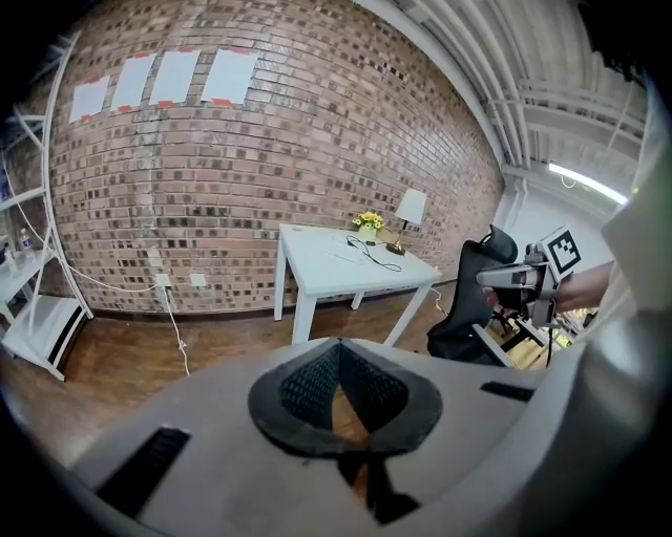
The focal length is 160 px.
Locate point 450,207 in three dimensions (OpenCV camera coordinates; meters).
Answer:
(1.348, -0.663, 1.565)

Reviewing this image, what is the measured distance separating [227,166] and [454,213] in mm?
2266

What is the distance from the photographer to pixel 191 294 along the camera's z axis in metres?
0.816

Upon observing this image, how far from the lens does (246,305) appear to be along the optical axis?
1052 mm

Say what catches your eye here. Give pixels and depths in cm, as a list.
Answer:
- lamp (412, 208): 80.1 cm

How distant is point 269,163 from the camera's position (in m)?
0.695

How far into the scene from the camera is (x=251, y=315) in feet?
3.598

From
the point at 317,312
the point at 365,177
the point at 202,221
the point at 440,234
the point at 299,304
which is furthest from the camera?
the point at 440,234

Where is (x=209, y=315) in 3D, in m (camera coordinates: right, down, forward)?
(-0.911, 0.374, 0.932)

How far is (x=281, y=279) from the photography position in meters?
1.008

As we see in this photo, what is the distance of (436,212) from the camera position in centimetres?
148.2

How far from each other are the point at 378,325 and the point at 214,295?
1.358 m

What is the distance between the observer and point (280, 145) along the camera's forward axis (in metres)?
0.671

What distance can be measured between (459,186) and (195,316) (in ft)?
9.207

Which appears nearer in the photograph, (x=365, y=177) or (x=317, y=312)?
(x=365, y=177)

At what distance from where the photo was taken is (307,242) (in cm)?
72.0

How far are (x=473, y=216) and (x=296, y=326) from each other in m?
2.875

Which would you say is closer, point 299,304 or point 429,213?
point 299,304
